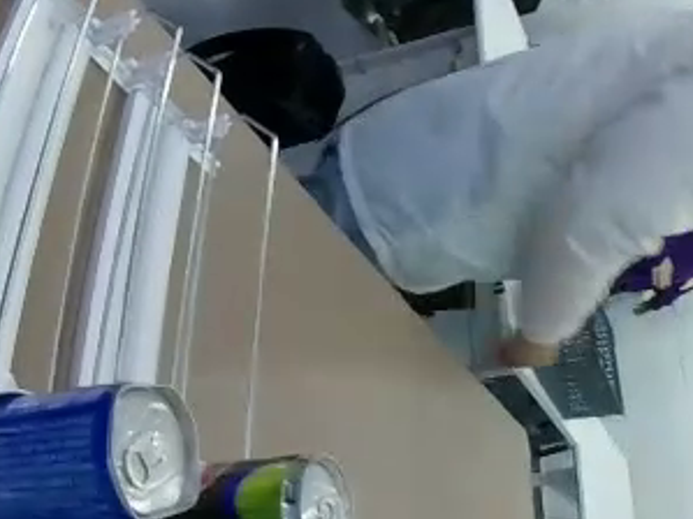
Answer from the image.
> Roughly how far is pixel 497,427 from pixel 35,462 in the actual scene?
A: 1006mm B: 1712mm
A: 1006mm
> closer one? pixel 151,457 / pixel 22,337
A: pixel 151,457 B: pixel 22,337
A: pixel 151,457
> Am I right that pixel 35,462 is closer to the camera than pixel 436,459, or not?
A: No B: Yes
B: Yes
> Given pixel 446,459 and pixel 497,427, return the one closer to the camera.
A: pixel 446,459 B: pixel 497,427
A: pixel 446,459
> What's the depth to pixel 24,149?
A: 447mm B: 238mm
A: 447mm
